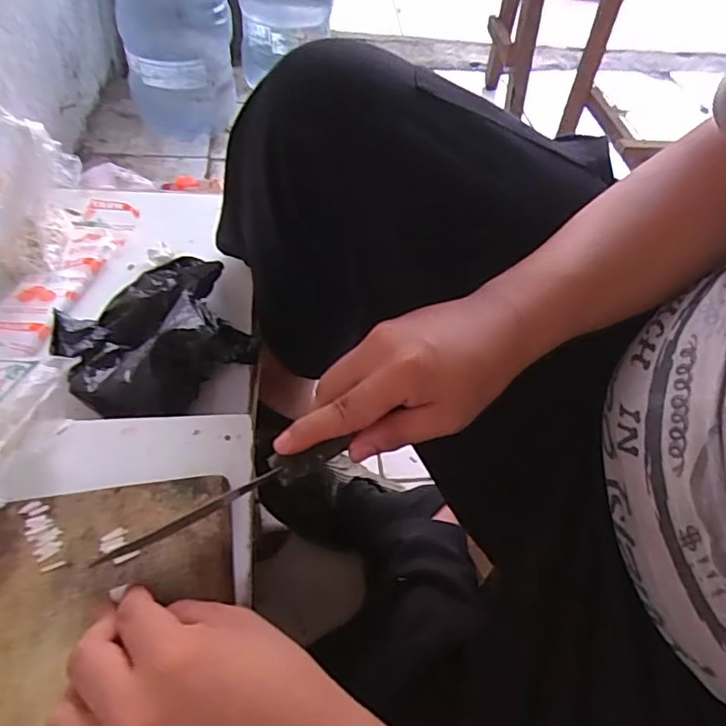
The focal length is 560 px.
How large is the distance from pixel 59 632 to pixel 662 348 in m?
0.401

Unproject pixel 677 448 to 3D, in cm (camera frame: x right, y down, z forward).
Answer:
(17.9, 4.9, 31.8)

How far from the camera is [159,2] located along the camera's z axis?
112.3 centimetres

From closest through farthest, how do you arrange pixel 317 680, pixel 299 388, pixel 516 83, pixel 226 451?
pixel 317 680 → pixel 226 451 → pixel 299 388 → pixel 516 83

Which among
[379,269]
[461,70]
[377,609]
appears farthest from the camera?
[461,70]

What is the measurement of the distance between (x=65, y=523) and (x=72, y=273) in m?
0.359

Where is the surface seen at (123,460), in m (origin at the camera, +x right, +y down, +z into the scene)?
(-0.178, 0.072, 0.416)

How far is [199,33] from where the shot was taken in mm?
1194

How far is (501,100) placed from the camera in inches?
62.98

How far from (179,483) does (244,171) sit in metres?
0.278

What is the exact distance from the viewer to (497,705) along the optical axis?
0.456 m

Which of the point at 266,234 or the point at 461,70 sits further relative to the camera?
the point at 461,70

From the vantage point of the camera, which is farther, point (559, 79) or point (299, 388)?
point (559, 79)

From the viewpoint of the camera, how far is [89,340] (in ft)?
1.702

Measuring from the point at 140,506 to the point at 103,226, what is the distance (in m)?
0.437

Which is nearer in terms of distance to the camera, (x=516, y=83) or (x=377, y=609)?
(x=377, y=609)

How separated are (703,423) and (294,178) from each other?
0.373 m

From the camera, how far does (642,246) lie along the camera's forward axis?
369 mm

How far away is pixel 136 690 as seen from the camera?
0.827 ft

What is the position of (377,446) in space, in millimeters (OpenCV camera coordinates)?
(9, 52, 350)

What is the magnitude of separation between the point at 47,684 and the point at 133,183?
780mm

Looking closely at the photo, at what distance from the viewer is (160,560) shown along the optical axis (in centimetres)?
35.2

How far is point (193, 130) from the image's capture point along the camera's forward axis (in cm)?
133.4
